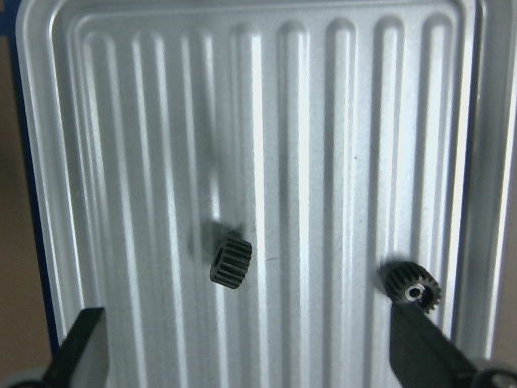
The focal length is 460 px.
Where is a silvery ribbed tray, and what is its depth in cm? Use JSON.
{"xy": [39, 8], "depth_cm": 18.0}
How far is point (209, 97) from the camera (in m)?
0.20
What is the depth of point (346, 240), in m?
0.21
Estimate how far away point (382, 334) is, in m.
0.23
